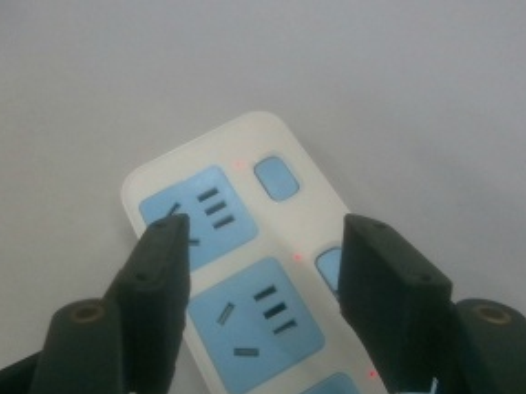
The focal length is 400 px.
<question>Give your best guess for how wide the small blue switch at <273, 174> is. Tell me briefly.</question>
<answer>About 1.2 cm.</answer>
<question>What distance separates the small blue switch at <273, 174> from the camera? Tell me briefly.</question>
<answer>Maybe 14.8 cm.</answer>
